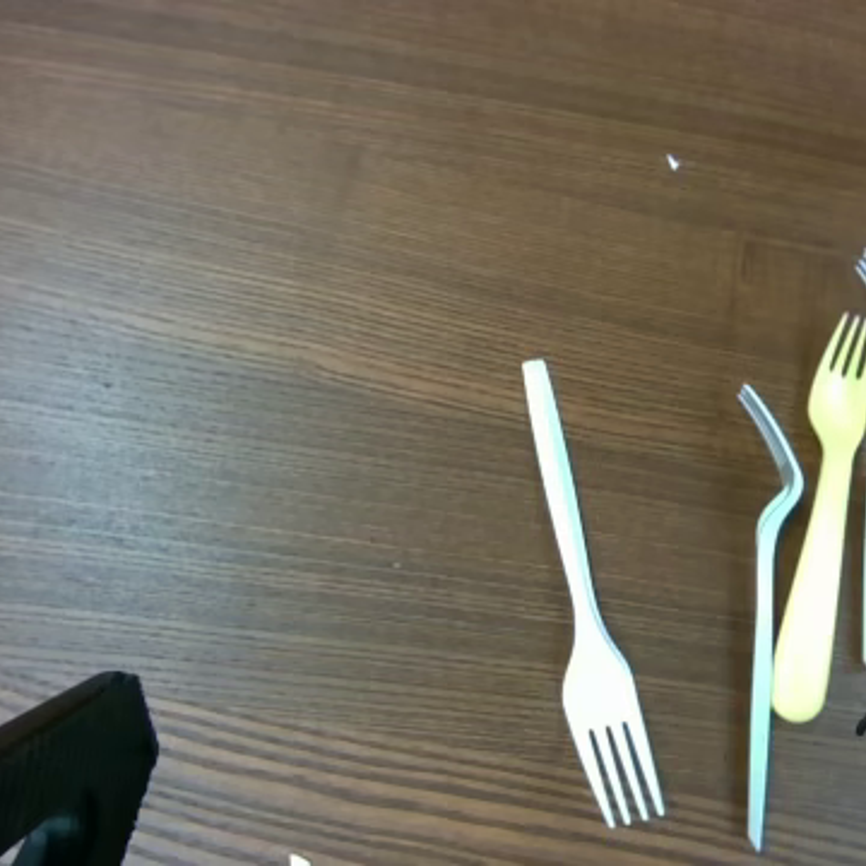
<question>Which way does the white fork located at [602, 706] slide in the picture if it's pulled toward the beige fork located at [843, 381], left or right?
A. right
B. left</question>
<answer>A.</answer>
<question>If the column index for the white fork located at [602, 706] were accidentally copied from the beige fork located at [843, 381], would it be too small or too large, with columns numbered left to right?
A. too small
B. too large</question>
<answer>B.</answer>
